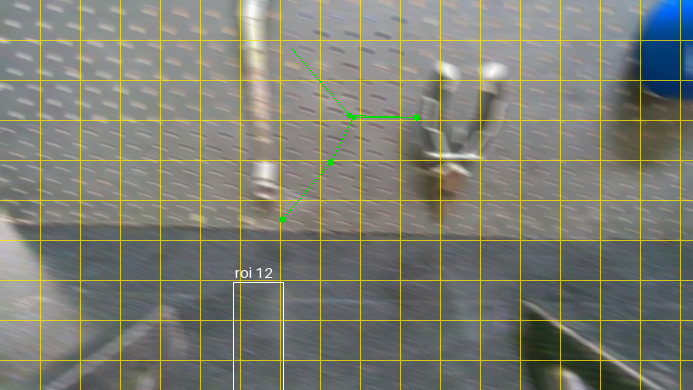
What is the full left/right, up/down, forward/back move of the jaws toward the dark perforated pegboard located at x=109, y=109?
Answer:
Left by 23.0 cm, then up by 0.2 cm, then forward by 24.1 cm.
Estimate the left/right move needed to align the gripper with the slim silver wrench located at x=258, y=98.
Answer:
Left by 8.8 cm.
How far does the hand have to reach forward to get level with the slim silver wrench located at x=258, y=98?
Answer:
24.1 cm.
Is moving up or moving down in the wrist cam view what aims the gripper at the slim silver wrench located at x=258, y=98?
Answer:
Up.
